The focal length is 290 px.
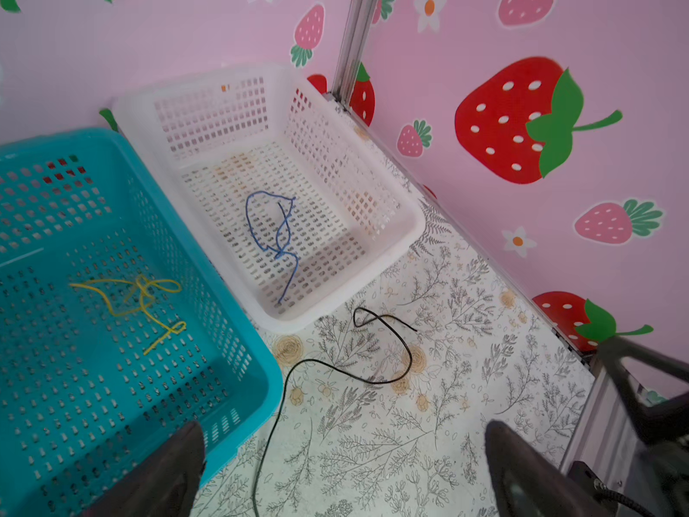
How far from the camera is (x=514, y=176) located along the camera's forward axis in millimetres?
495

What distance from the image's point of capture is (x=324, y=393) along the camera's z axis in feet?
1.19

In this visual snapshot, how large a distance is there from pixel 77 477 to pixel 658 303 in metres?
0.76

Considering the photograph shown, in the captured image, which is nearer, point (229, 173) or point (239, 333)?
point (239, 333)

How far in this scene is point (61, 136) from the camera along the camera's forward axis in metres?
0.31

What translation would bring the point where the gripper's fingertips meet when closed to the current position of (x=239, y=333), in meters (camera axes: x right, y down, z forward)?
(-0.099, 0.012, 0.180)

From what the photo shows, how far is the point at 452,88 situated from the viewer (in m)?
0.51

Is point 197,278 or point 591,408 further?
point 591,408

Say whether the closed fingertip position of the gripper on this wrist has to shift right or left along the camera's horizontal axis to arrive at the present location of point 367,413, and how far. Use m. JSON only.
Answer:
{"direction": "right", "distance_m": 0.029}

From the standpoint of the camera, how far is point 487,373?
436 millimetres

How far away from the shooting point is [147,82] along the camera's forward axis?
405 millimetres

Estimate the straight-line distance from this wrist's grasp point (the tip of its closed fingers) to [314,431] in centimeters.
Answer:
28.9

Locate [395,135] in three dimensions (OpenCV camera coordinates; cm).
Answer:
(11.0, -24.9, 64.1)

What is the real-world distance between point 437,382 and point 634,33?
1.488ft

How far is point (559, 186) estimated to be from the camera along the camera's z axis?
0.45 m

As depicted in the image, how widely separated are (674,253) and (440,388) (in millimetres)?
360

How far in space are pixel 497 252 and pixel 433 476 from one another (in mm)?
407

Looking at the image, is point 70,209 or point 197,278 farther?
point 70,209

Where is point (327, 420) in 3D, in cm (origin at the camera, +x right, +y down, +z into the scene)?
(-2.0, 18.8, 35.1)

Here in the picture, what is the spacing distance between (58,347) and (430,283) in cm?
48.8

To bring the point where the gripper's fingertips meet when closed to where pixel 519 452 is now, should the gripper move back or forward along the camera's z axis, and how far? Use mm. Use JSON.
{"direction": "back", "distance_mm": 17}

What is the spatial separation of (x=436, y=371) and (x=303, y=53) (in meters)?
0.56

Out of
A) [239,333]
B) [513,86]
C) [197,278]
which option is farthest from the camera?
[513,86]

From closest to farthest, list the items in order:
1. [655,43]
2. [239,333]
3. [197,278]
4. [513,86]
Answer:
1. [239,333]
2. [197,278]
3. [655,43]
4. [513,86]

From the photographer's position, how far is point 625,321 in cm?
47.2

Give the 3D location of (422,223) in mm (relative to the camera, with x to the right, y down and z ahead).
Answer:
(105, -42, 393)

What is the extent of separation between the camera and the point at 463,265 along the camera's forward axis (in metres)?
0.52
